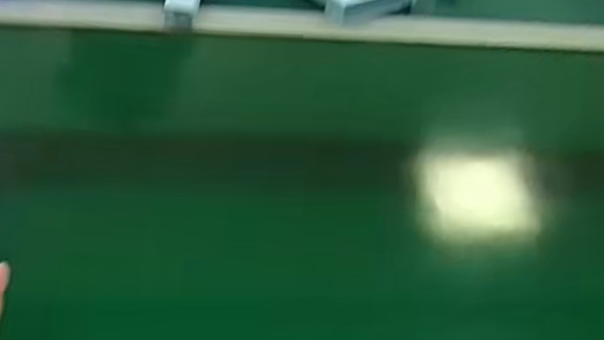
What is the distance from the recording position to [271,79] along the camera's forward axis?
2.960 feet

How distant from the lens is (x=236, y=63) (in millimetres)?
913

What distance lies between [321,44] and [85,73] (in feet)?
0.96

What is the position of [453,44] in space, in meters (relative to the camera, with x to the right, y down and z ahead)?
(0.160, -0.133, 0.783)

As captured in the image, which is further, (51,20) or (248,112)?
(248,112)

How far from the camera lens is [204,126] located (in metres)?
0.93

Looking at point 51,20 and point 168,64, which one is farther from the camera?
point 168,64

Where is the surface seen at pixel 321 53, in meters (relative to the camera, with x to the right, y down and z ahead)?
(0.023, -0.137, 0.877)

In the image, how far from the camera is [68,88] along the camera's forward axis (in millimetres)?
912

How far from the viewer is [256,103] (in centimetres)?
91.0

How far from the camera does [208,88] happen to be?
3.014ft

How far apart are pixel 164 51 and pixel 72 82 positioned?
11.9 centimetres

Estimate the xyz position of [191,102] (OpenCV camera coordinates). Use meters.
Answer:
(-0.137, -0.084, 0.922)

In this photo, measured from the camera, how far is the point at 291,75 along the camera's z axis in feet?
2.93

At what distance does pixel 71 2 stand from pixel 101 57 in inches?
3.80

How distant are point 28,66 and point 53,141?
3.77 inches

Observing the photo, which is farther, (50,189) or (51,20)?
(50,189)

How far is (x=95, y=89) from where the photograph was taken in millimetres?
919

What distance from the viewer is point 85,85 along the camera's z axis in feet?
3.00

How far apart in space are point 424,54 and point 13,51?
476 millimetres

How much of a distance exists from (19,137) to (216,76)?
0.822 ft
